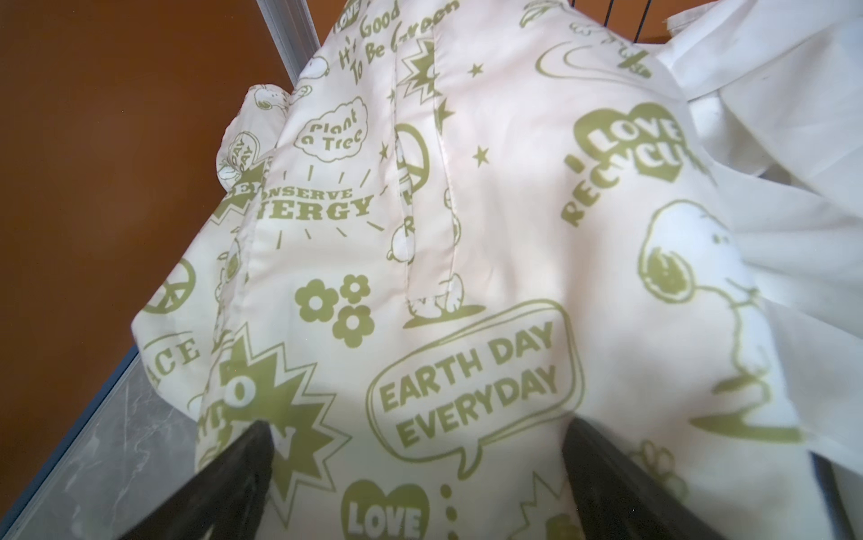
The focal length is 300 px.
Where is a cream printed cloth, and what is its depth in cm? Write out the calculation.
Location: (460, 268)
Opposite edges: (173, 270), (746, 270)
Apparent span = 746 - 173 = 573 px
True span ~ 22.5 cm
Depth = focal length * true span / apparent span = 300 * 22.5 / 573 = 11.8 cm
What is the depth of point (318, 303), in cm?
12.7
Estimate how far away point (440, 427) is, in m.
0.095
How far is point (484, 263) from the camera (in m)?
0.106
